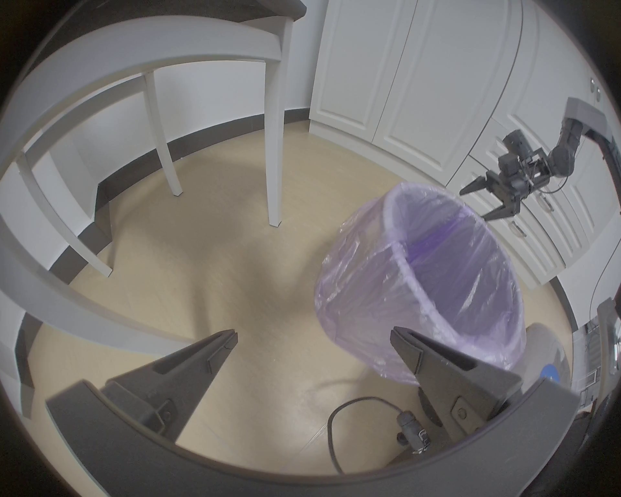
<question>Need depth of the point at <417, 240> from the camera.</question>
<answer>Roughly 0.263 m</answer>
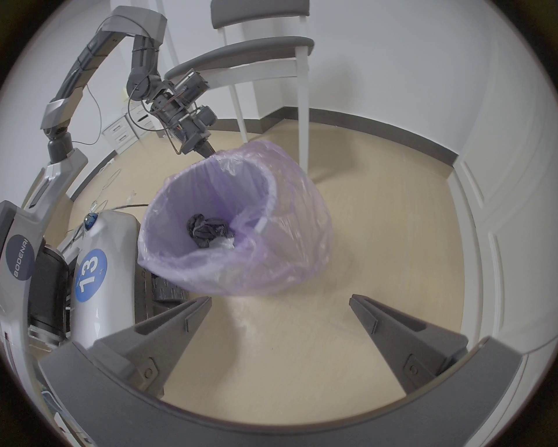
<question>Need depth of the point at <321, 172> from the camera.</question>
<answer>Roughly 0.570 m</answer>
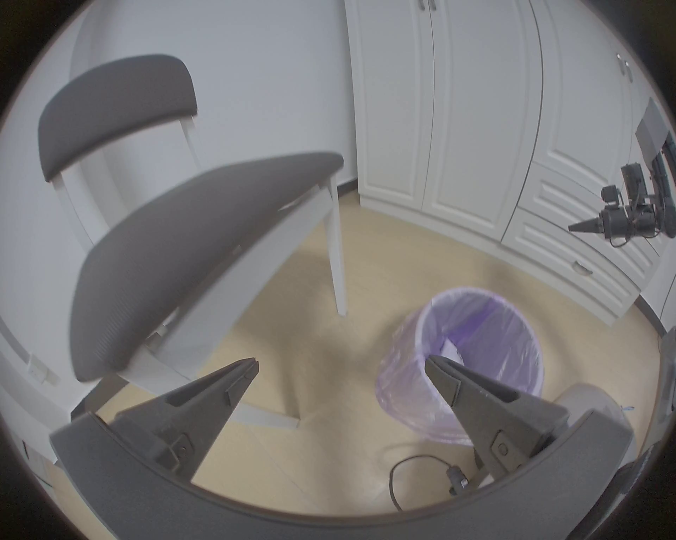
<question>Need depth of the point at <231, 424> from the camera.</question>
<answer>Roughly 0.331 m</answer>
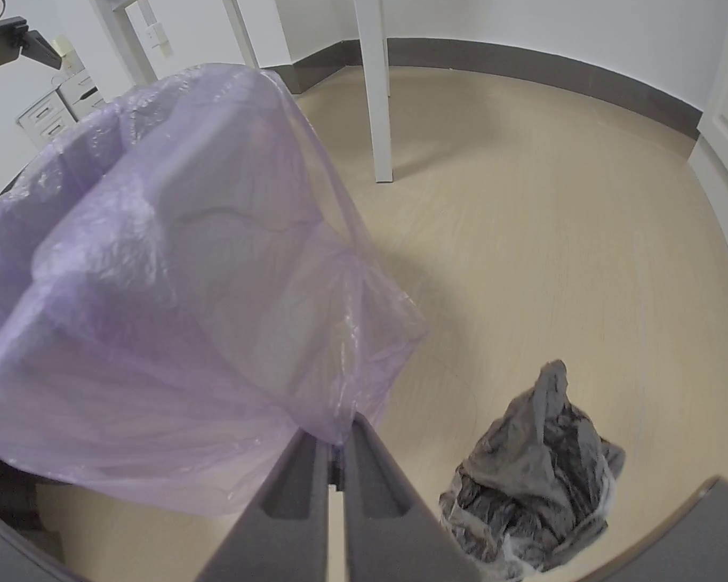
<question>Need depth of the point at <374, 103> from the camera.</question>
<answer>Roughly 0.305 m</answer>
